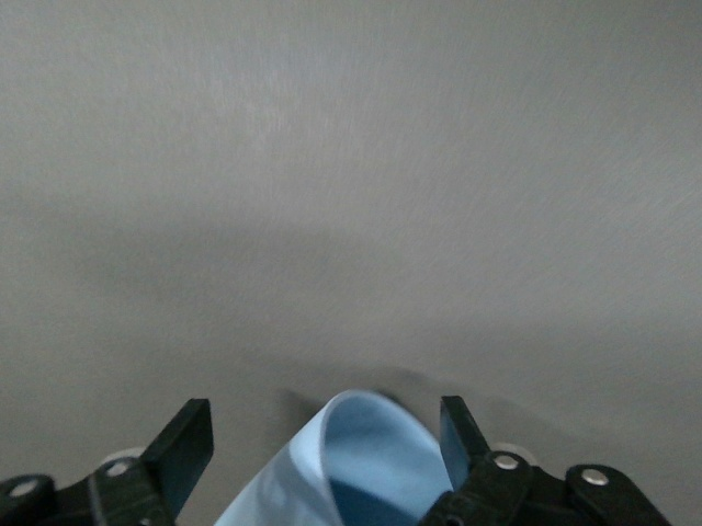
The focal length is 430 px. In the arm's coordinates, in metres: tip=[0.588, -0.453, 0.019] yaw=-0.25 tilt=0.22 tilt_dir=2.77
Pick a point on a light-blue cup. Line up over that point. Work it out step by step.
Light-blue cup: pixel (364, 465)
Where the gripper would land: (327, 428)
Offset right in the image ≈ 0.010 m
Offset up in the image ≈ -0.024 m
Image right, in the arm's axes = (cos(yaw), sin(yaw)) = (cos(-0.25), sin(-0.25)) = (0.969, -0.247)
Image up, in the arm's axes = (-sin(yaw), cos(yaw)) = (0.247, 0.969)
Move = offset right × image right + offset up × image up = 0.010 × (0.969, -0.247) + (-0.024) × (0.247, 0.969) = (0.004, -0.026) m
Goal = tip + move = (0.588, -0.453) + (0.004, -0.026) = (0.592, -0.479) m
Length of the move = √(0.004² + (-0.026)²) = 0.026 m
Lined up before the move (within 0.02 m)? 0.026 ≥ 0.02, so no
